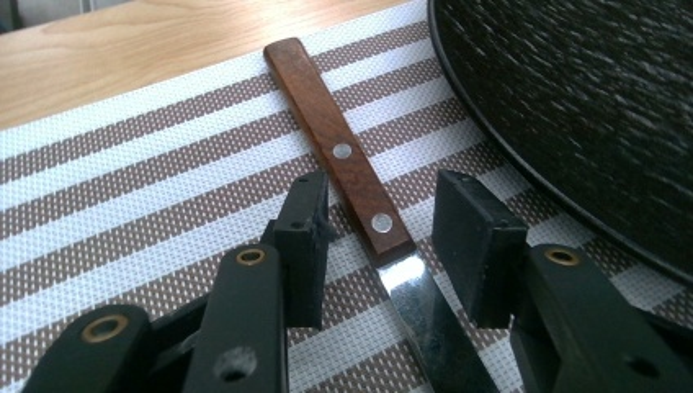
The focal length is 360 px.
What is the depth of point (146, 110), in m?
0.137
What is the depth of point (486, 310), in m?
0.075
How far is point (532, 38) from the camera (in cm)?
13.5
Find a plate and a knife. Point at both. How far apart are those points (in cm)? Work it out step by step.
Plate: pixel (589, 107), depth ≈ 11.9 cm
Knife: pixel (355, 192), depth ≈ 10.8 cm
Difference in the image plane ≈ 8.5 cm
Depth difference = 11.9 − 10.8 = 1.1 cm
Distance = √(difference in the image plane² + depth difference²) = √(8.5² + 1.1²) = 8.6 cm
